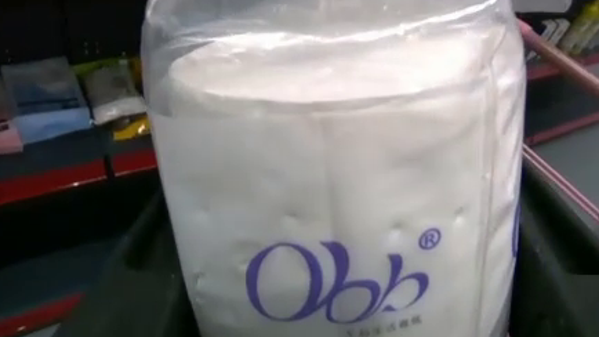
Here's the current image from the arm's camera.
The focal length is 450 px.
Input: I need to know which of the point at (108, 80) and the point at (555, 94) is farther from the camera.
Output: The point at (555, 94)
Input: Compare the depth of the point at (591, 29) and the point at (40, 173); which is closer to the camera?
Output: The point at (40, 173)
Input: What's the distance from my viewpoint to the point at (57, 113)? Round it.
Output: 81 cm
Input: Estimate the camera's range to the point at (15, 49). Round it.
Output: 87 cm
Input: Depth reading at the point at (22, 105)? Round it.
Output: 81 cm
